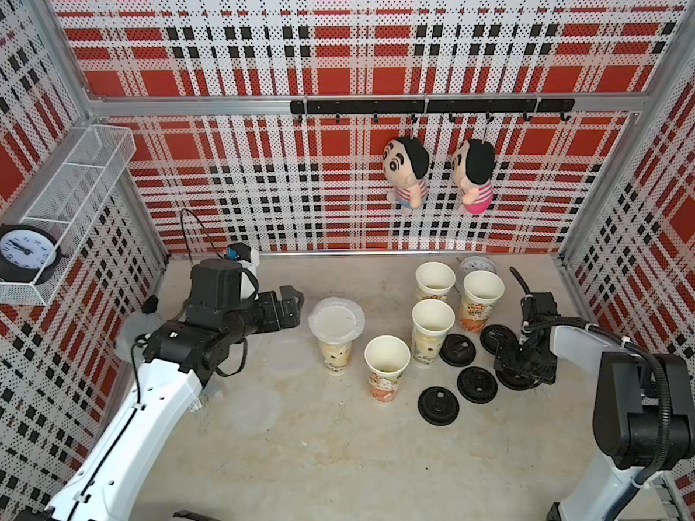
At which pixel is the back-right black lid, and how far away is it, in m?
(496, 339), 1.029 m
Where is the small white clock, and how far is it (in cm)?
(471, 264), 115.5 cm
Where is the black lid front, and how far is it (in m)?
(439, 406), 0.924 m
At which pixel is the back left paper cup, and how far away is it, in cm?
(433, 278), 99.0 cm
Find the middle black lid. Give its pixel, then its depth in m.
(476, 385), 0.954 m
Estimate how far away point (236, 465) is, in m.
0.868
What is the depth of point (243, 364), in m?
0.663
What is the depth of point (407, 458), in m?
0.871
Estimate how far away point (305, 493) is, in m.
0.830
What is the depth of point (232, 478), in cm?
84.9
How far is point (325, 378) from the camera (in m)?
0.985
